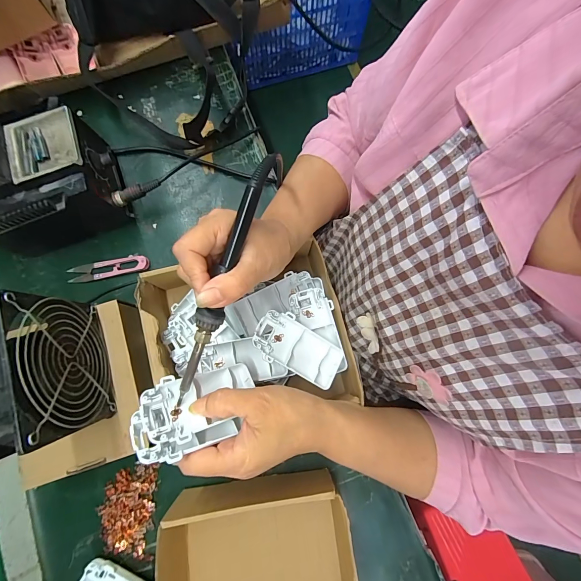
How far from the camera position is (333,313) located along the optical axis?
1.124ft

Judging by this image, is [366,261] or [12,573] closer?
[366,261]

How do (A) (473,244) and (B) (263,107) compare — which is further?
(B) (263,107)

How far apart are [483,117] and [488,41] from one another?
4.7cm

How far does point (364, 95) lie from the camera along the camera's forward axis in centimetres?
31.4

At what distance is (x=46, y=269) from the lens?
1.332ft

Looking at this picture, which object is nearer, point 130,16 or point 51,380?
point 51,380

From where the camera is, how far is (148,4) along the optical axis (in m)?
0.420

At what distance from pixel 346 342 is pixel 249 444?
148mm

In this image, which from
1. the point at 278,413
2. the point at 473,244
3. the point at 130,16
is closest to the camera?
the point at 473,244

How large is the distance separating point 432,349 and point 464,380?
31 mm

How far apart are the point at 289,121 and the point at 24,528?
1.429 meters

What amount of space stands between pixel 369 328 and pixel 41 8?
567 mm

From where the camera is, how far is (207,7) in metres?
0.425

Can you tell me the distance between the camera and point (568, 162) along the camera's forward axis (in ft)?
0.548

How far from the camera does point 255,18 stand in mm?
431

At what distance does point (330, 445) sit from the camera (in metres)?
0.266

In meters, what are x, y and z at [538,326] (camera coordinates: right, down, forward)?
(0.151, 0.022, 0.190)

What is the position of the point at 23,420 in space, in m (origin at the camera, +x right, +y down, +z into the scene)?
(-0.193, 0.094, 0.225)

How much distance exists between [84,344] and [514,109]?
0.381 m

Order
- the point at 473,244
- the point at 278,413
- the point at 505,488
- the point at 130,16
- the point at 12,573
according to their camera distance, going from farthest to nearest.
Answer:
the point at 130,16
the point at 12,573
the point at 505,488
the point at 278,413
the point at 473,244

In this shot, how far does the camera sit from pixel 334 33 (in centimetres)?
118.6

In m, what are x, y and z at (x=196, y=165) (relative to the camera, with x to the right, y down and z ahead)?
(-0.131, -0.174, 0.434)
